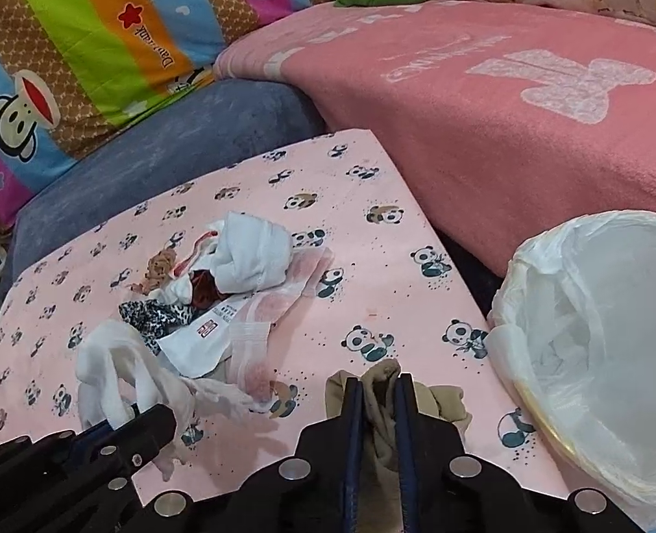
Between the knotted tan stocking at (377,430) and the white-lined trash bin at (650,352), which is nearer the lens?
knotted tan stocking
Estimate how far from the lens the pink blanket at (605,118) is. (in meters)
0.34
Looking at this photo, is the spot at (410,285) or the spot at (320,454) farther from where the picture was taken?
spot at (410,285)
How far away does the spot at (603,180) sit from the point where this was shot (meters)?
0.32
What's the camera depth reading for the spot at (335,349) (meters)?
0.28
